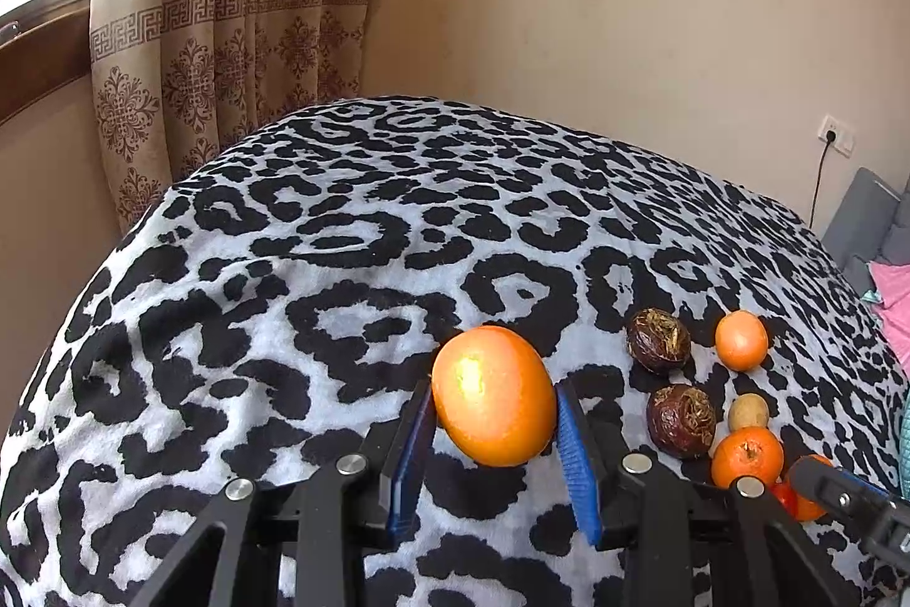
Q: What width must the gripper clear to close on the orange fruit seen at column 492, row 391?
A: about 3.3 centimeters
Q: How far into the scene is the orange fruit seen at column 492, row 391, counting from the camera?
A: about 10.1 centimeters
